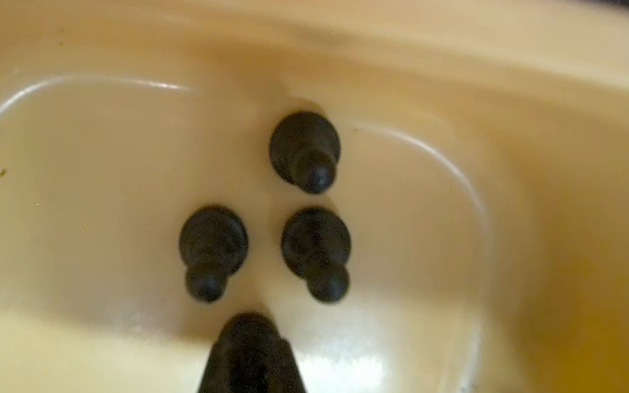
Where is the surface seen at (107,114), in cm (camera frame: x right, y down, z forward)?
(-4.8, -1.7, 9.4)

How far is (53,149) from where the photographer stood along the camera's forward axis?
0.10 meters

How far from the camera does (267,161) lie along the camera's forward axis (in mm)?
101

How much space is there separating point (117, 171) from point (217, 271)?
35 millimetres

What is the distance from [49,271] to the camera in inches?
4.07

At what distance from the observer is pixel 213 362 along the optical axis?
0.295 ft

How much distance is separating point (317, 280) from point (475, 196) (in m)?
0.04

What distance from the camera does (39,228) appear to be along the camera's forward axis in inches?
3.94

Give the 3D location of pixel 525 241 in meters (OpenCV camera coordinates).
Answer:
(0.045, 0.008, 0.107)

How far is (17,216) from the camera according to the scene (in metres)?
0.10

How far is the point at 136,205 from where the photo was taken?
0.331 ft

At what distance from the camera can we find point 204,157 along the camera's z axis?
0.10 meters

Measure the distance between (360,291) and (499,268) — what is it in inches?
1.26

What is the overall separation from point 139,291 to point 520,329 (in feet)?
0.29

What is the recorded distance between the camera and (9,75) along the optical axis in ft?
0.28

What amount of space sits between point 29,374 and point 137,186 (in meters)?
0.05

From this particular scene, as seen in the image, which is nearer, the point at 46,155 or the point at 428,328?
the point at 46,155

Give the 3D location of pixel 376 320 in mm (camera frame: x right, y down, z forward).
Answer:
(14, 27, 115)
